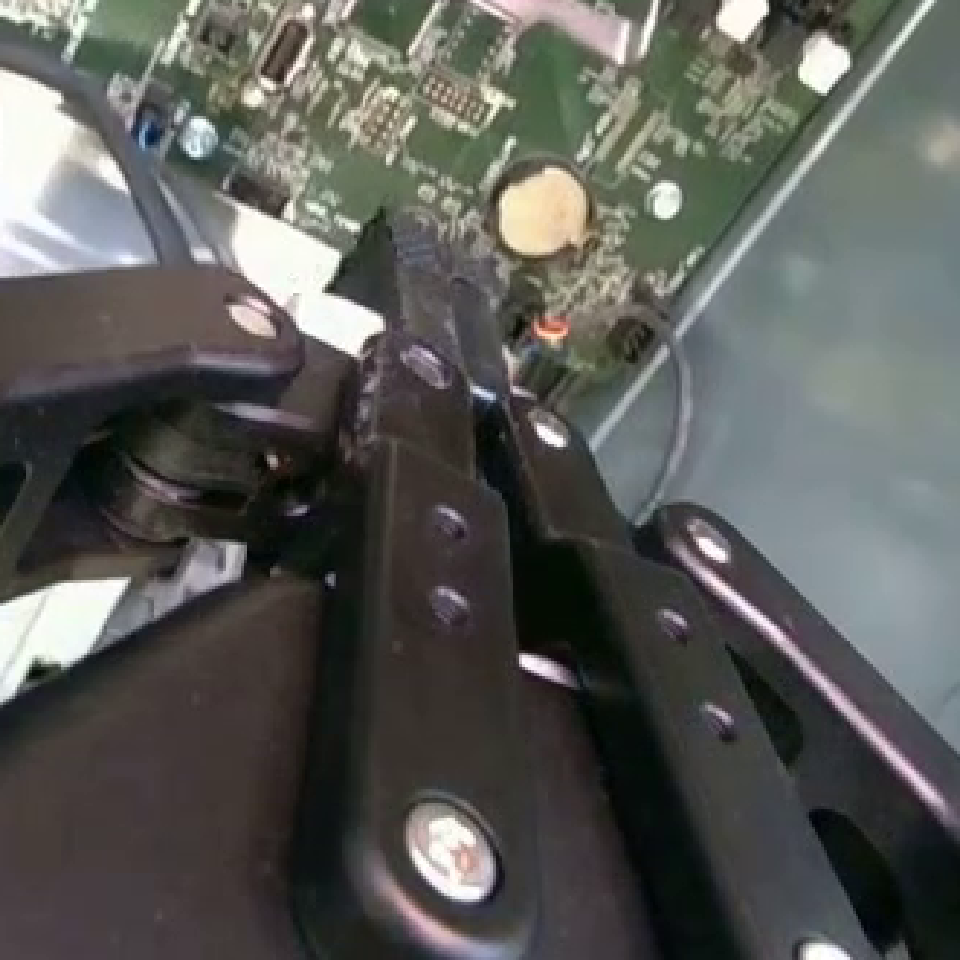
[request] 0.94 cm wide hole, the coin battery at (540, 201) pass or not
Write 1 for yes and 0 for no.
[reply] 0
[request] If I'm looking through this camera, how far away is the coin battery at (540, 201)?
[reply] The coin battery at (540, 201) sits about 24.2 cm away.
